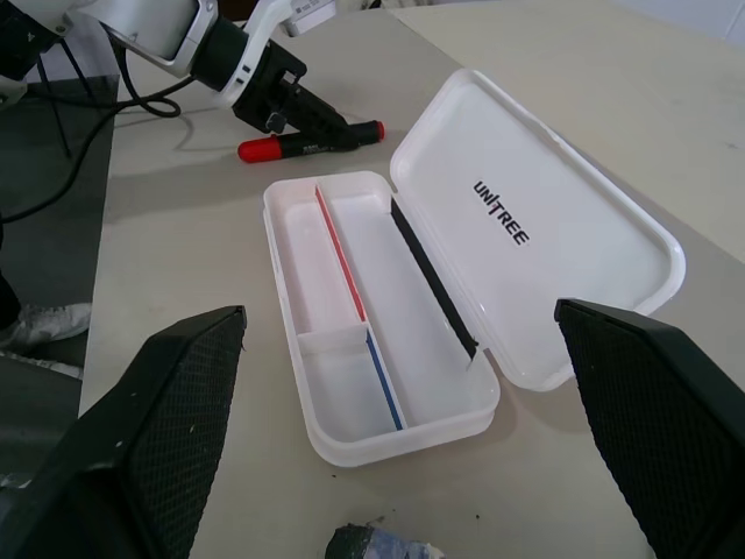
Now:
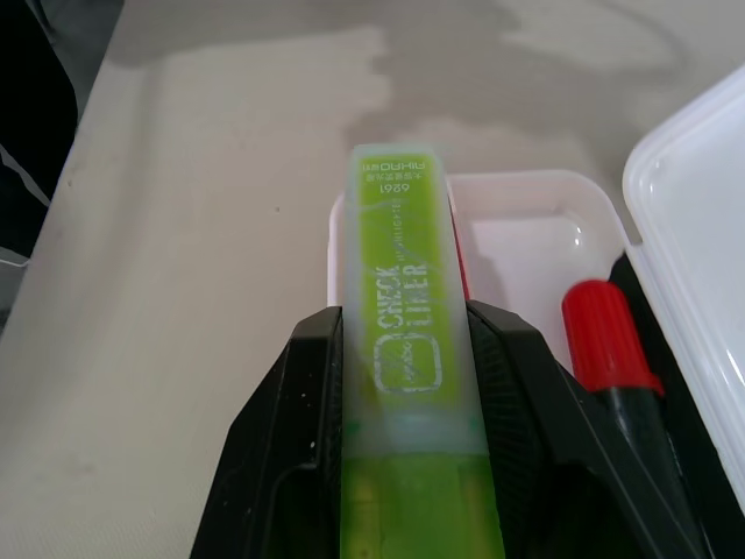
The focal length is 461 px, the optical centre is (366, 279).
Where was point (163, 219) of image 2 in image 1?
[179, 238]
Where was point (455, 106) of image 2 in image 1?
[338, 170]
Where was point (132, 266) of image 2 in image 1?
[167, 261]
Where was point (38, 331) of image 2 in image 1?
[116, 298]
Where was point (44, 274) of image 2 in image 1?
[109, 273]
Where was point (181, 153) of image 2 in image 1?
[181, 206]
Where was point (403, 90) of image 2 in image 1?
[307, 165]
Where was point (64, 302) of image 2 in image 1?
[128, 284]
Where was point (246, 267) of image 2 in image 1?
[236, 252]
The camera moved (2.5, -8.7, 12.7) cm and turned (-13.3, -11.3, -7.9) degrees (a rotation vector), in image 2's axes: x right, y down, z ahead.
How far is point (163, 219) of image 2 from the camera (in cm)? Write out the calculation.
In image 1: (179, 238)
Lens distortion: small
Corrected for the turn = (179, 238) rotated by (13.3, 11.3, 7.9) degrees = (286, 112)
Shift in x = 286 − 163 = 123 px
Pixels from centre = 286 − 366 = -80 px
Depth = (focal length × move right − pixels from centre × move ahead) ÷ shift = (461 × 2.5 − (-80) × 12.7) ÷ 123 = (1152.5 − (-1016)) ÷ 123 = 2168.5 ÷ 123 = 17.6 cm
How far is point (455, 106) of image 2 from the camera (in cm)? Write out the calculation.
In image 1: (338, 170)
Lens distortion: small
Corrected for the turn = (338, 170) rotated by (13.3, 11.3, 7.9) degrees = (456, 50)
Shift in y = 50 − 106 = -56 px
Pixels from centre = 50 − 279 = -229 px
Depth = (focal length × move down − pixels from centre × move ahead) ÷ shift = (461 × (-8.7) − (-229) × 12.7) ÷ (-56) = (-4010.7 − (-2908.3)) ÷ (-56) = -1102.4 ÷ (-56) = 19.7 cm
